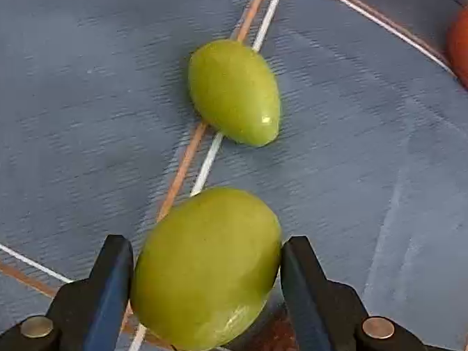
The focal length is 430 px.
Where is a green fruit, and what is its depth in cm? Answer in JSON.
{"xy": [207, 267], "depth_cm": 10.6}
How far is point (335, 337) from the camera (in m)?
0.07
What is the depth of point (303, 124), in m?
0.22
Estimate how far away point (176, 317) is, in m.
0.10
